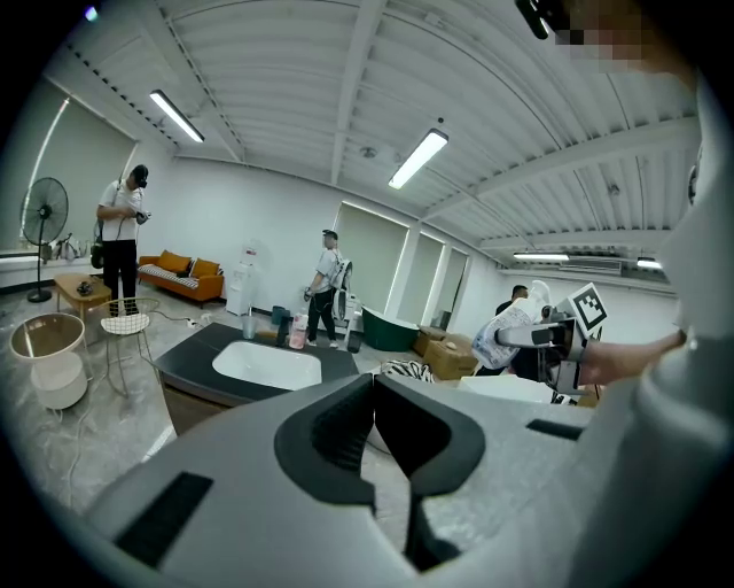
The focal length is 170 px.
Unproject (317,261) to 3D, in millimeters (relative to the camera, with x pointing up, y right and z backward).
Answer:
(562, -975, -3141)

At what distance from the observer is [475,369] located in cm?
263.1

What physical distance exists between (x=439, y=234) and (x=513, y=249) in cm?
186.2

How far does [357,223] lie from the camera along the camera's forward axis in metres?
3.306

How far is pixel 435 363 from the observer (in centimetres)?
259.5

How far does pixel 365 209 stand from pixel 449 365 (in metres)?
3.203

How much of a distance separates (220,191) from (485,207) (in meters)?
4.549

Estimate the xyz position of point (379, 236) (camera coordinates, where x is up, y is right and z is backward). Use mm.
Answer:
(1134, 202, -3451)

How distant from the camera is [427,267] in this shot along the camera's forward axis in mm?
3829

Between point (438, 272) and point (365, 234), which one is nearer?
point (365, 234)

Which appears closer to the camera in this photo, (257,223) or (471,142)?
(471,142)

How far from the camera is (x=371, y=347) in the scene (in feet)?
9.854

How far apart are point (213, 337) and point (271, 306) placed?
2572 millimetres

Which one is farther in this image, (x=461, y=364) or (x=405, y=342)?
(x=405, y=342)

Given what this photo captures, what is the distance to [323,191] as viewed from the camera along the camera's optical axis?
9.869 feet

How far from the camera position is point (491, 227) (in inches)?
115.11

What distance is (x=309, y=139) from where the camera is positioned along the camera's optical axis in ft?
6.230

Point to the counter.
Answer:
(190, 356)
